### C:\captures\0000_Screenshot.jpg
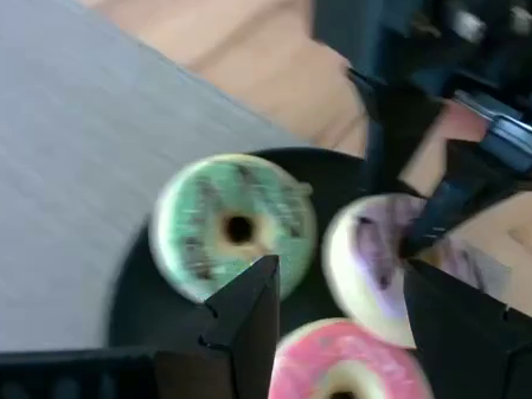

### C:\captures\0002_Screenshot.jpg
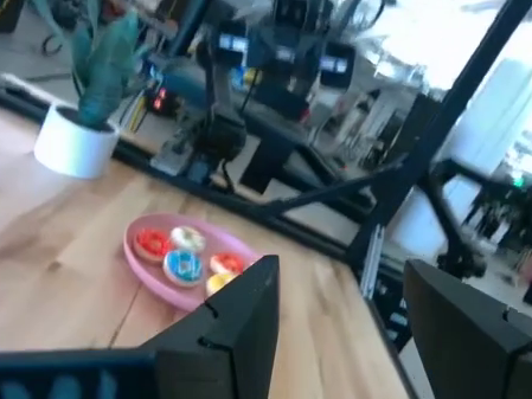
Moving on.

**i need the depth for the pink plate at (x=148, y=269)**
45.5 centimeters

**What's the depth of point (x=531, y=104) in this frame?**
243.0 centimeters

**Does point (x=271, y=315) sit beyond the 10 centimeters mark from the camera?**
no

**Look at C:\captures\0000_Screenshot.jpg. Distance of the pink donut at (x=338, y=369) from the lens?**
16.5 centimeters

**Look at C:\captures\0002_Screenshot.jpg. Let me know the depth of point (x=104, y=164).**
60.7 centimeters

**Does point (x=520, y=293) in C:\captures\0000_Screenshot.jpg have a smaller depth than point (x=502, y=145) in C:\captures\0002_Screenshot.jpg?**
yes

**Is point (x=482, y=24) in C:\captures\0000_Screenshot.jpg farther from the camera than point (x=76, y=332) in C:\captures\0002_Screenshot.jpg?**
no

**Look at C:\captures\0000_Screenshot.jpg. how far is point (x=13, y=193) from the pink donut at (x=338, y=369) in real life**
21.3 centimeters

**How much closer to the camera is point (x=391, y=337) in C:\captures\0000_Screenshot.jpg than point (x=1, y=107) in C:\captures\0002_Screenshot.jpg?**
49.4 centimeters

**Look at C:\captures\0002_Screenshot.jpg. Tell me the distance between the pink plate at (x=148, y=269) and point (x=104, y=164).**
22.7 centimeters

